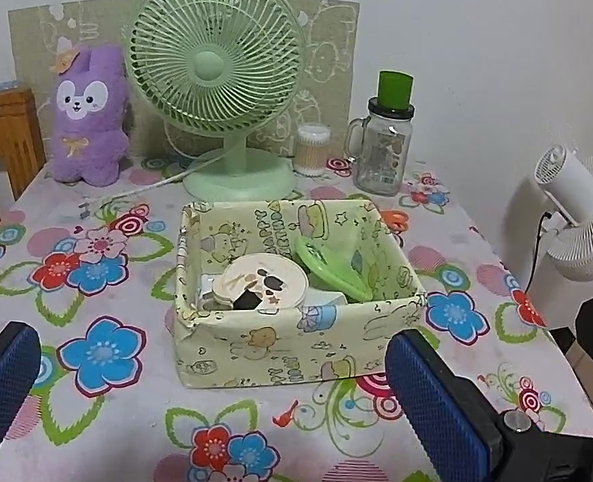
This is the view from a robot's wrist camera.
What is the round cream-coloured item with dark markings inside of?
It is inside the pale yellow patterned box.
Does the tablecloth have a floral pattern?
Yes, it does.
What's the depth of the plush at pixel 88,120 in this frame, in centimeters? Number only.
54.9
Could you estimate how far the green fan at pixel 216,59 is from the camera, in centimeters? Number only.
42.1
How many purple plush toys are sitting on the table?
One.
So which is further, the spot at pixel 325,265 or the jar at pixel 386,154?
jar
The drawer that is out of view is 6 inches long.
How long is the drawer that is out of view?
6 inches.
